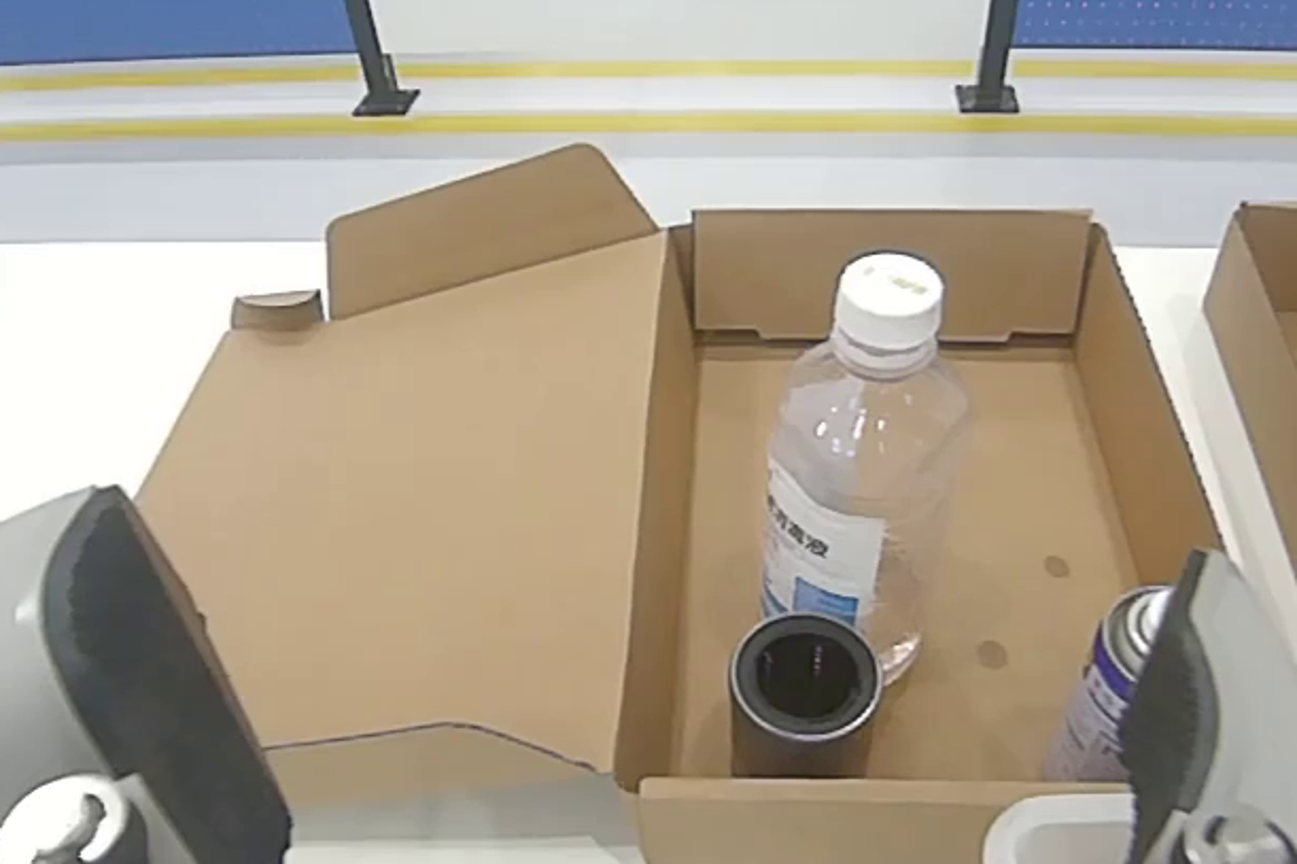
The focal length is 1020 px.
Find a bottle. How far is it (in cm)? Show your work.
Location: (869, 432)
Edge pixels: (772, 441), (952, 481)
Size in the image = √((952 − 772)² + (481 − 441)²) = 184 px
Actual size ≈ 5.9 cm
Distance from the camera = focal length × actual size ÷ size in the image = 1020 × 5.9 ÷ 184 = 32.7 cm
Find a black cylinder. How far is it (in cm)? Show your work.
Location: (803, 671)
Edge pixels: (805, 614), (805, 775)
Size in the image = 775 − 614 = 161 px
Actual size ≈ 5.4 cm
Distance from the camera = focal length × actual size ÷ size in the image = 1020 × 5.4 ÷ 161 = 34.2 cm
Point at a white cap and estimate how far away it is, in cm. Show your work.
Location: (888, 298)
Edge pixels: (880, 376), (895, 254)
Size in the image = √((895 − 880)² + (376 − 254)²) = 123 px
Actual size ≈ 3.6 cm
Distance from the camera = focal length × actual size ÷ size in the image = 1020 × 3.6 ÷ 123 = 29.9 cm
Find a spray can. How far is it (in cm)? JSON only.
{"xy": [1085, 750], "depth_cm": 34.1}
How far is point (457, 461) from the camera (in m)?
0.452
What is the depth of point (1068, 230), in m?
0.505
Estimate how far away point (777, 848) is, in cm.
34.3
